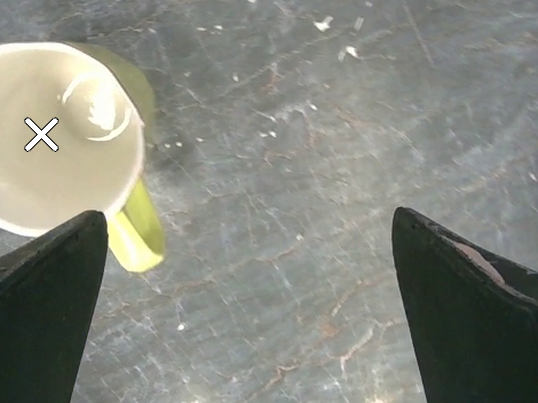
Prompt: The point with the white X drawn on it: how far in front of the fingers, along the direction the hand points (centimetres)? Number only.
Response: 10.1

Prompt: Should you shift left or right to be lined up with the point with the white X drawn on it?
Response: left

